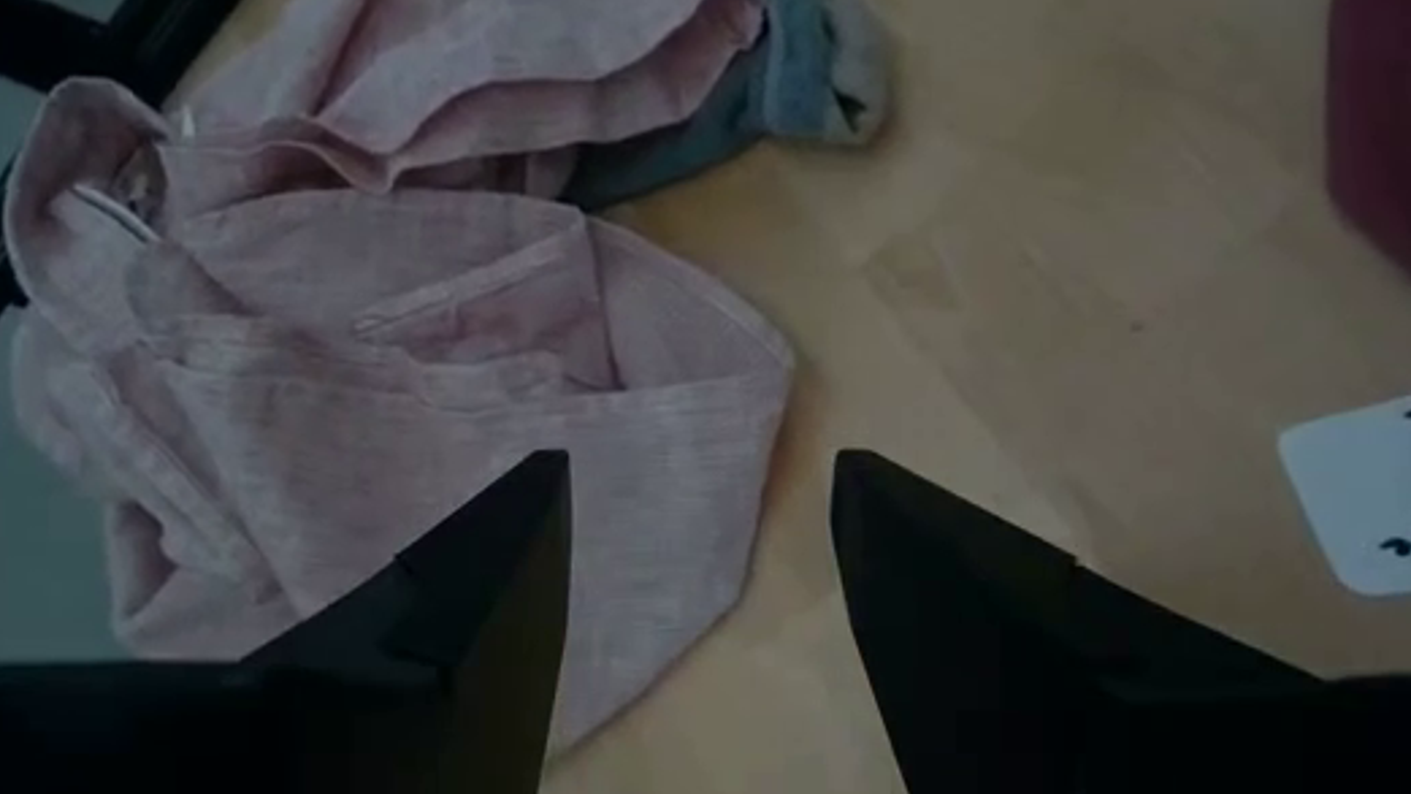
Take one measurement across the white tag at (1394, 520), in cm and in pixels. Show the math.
Actual span ≈ 3.6 cm
Edge pixels: (1374, 405), (1407, 592)
Span in the image = √((1407 - 1374)² + (592 - 405)²) = 190 px
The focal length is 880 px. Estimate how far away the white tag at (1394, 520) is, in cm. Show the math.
Depth = focal length × actual span / span in the image = 880 × 3.6 / 190 = 16.7 cm
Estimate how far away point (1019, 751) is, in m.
0.065
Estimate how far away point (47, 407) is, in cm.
32.6
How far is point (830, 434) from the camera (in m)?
0.240
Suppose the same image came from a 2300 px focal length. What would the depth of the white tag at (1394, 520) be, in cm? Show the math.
Depth = focal length × actual span / span in the image = 2300 × 3.6 / 190 = 43.6 cm
